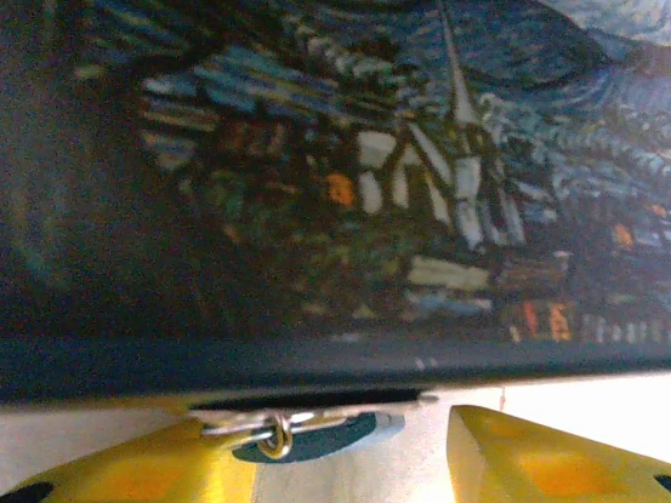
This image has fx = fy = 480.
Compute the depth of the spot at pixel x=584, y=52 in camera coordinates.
Close to 6.4 cm.

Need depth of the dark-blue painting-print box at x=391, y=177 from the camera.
Approximately 4.2 cm.

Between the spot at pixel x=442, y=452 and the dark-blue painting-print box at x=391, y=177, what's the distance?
It's about 9.7 cm.

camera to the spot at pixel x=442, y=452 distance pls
About 11.8 cm from the camera.

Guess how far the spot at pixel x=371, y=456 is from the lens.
It's roughly 11.0 cm from the lens.

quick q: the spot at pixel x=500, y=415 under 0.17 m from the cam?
Yep

